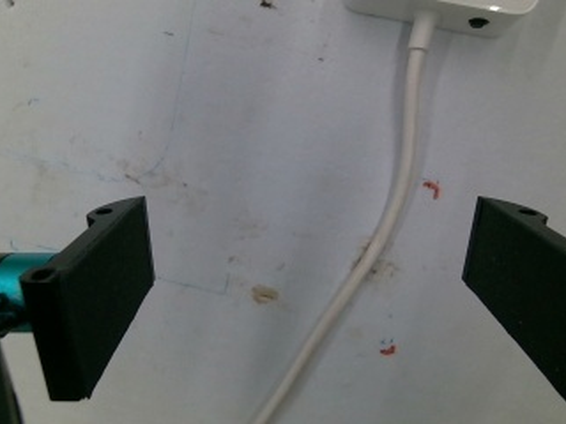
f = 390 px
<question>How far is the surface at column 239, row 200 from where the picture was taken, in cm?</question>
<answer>22.4 cm, roughly.</answer>
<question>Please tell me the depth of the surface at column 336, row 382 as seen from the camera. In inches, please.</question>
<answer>About 9.1 in.</answer>
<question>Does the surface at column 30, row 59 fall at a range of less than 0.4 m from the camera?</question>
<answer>Yes</answer>
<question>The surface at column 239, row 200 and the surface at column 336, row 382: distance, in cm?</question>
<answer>About 12.4 cm.</answer>
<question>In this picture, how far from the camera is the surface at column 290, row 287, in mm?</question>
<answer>It's roughly 227 mm from the lens.</answer>
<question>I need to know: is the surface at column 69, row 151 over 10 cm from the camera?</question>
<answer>Yes</answer>
